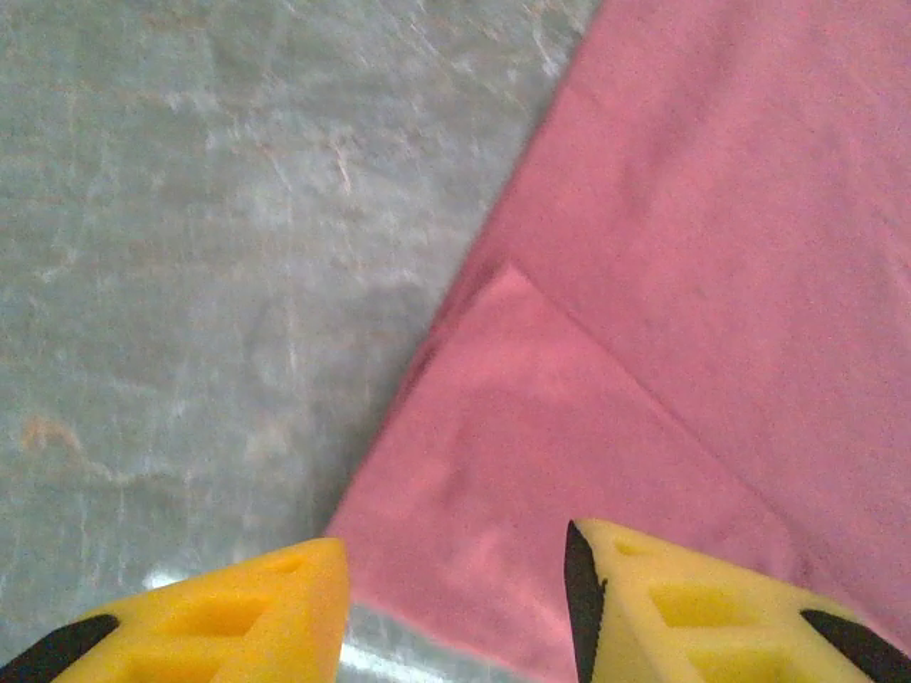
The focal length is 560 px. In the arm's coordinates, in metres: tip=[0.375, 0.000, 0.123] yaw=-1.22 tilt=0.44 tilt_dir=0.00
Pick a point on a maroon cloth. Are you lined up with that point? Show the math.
Maroon cloth: pixel (665, 352)
Where the gripper would land: (410, 426)
Error right in the picture ≈ 0.099 m
Error up in the picture ≈ 0.026 m
Picture right, in the arm's axes = (cos(yaw), sin(yaw)) = (cos(-1.22), sin(-1.22)) = (0.344, -0.939)
Picture up, in the arm's axes = (-sin(yaw), cos(yaw)) = (0.939, 0.344)
Move = error right · picture right + error up · picture up = 0.099 · (0.344, -0.939) + 0.026 · (0.939, 0.344) = (0.058, -0.084) m
Goal = tip + move = (0.375, 0.000) + (0.058, -0.084) = (0.433, -0.084) m
Length of the move = √(0.058² + (-0.084)²) = 0.102 m
Lined up (within 0.02 m)? 0.102 ≥ 0.02, so no
